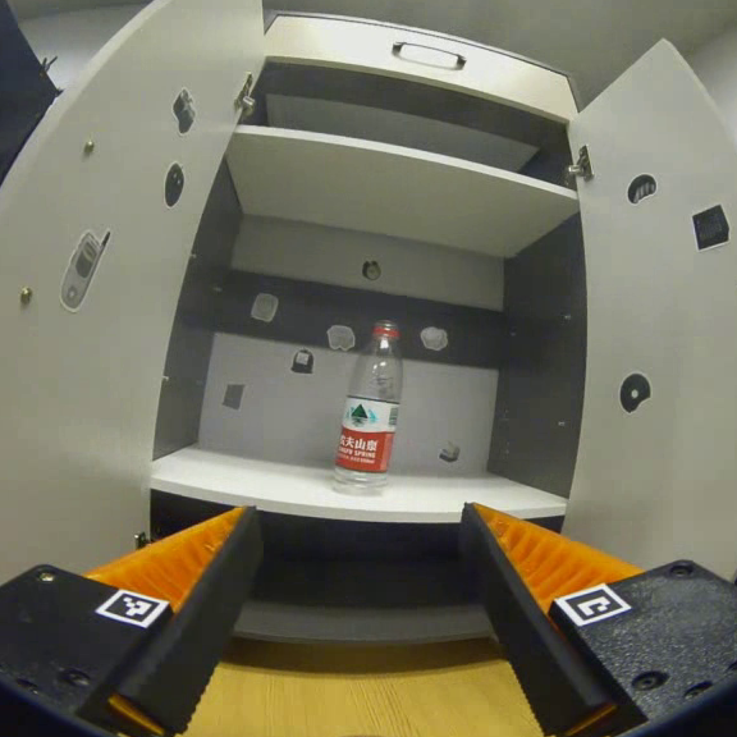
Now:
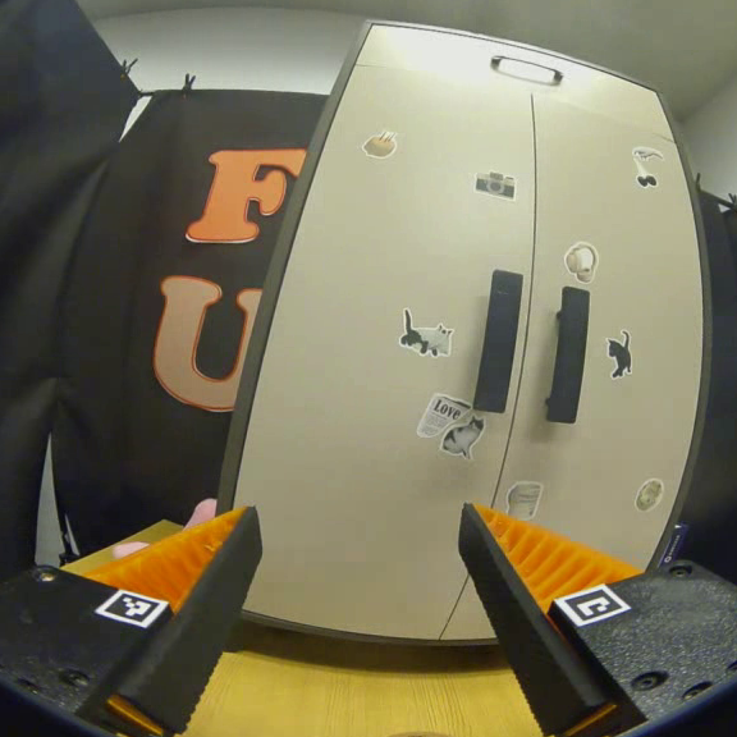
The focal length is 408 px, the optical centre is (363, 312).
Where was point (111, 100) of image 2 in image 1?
[30, 98]
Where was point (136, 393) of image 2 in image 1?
hidden
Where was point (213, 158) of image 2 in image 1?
hidden
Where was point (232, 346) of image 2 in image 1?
hidden
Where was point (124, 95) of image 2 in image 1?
[43, 93]
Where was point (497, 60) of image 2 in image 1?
[398, 46]
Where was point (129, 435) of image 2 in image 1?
hidden
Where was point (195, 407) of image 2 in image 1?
hidden
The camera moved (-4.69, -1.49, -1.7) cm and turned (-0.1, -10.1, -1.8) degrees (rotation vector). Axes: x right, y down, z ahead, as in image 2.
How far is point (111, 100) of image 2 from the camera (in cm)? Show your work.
Same point in image 1: (30, 98)
Lens distortion: too large to triangulate
Depth ≈ 77.5 cm
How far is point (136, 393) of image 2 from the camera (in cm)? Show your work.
Same point in image 1: hidden, so can't triangulate
Depth ≈ 86.4 cm
